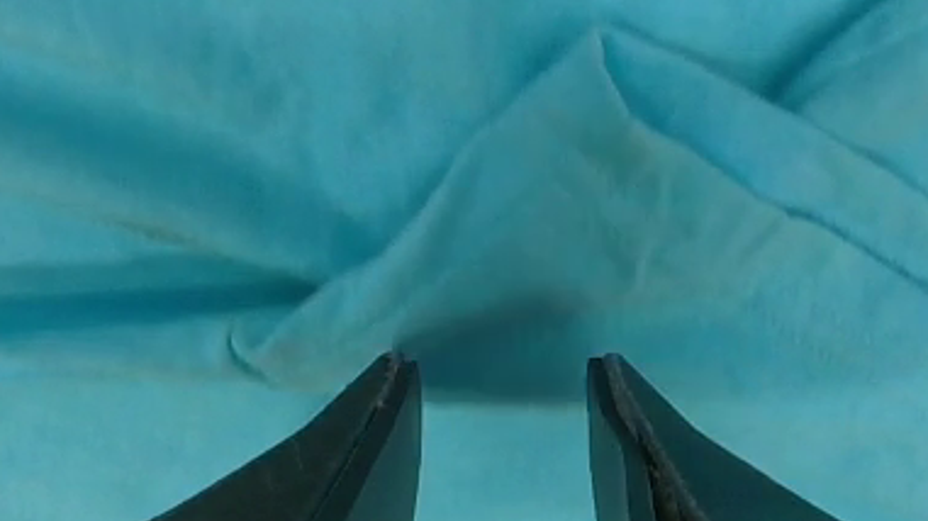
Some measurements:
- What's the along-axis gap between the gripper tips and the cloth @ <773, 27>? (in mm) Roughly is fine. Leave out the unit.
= 40
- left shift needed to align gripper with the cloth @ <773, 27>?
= nope
